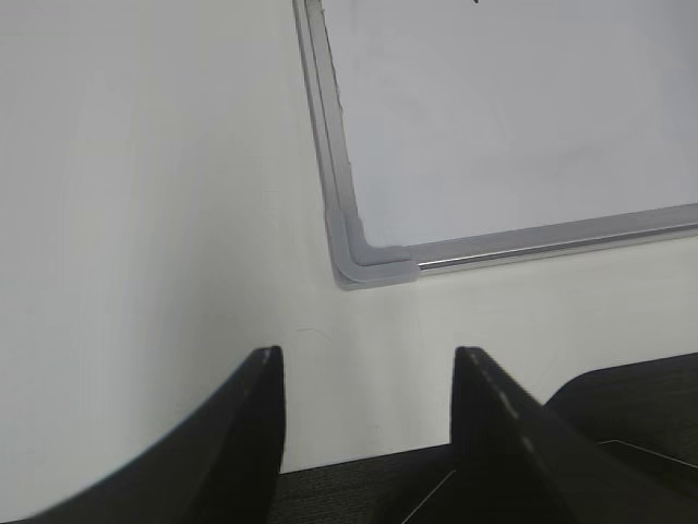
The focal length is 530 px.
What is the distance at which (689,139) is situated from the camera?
1.114ft

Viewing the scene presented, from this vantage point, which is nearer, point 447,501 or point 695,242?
point 447,501

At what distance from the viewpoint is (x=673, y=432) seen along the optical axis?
0.291 m

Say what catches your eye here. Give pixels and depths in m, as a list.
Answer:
- table (142, 186): 0.331 m

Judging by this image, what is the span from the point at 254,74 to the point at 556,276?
23.0cm

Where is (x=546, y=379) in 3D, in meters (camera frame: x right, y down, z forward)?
(0.109, 0.075, 0.299)

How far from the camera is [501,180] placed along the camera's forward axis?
0.330 m

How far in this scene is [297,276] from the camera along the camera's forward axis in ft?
1.031

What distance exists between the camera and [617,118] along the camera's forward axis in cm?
34.4

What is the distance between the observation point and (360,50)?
1.178 feet

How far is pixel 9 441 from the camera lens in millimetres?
284

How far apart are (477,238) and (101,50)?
0.275 meters

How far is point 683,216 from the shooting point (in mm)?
321

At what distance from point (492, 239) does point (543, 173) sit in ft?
0.184

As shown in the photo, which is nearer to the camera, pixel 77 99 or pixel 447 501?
pixel 447 501

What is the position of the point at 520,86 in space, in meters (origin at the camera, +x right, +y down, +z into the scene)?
(0.112, -0.102, 0.351)

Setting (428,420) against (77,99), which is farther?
(77,99)

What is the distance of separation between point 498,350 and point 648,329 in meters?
0.087
